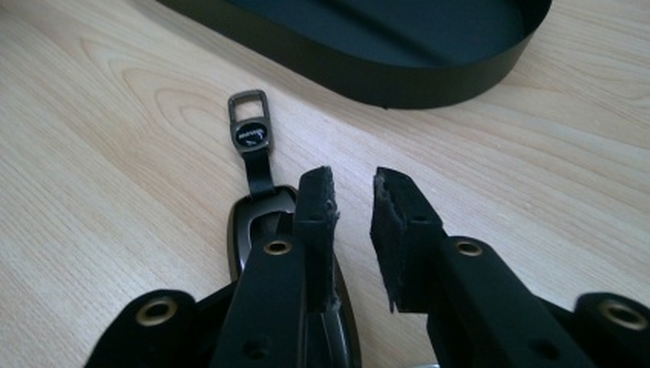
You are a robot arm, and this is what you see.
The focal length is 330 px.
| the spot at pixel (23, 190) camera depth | 16.3 cm |
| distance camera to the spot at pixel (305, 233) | 7.4 cm |
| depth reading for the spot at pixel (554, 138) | 16.9 cm |
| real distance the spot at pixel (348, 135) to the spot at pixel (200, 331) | 12.9 cm |
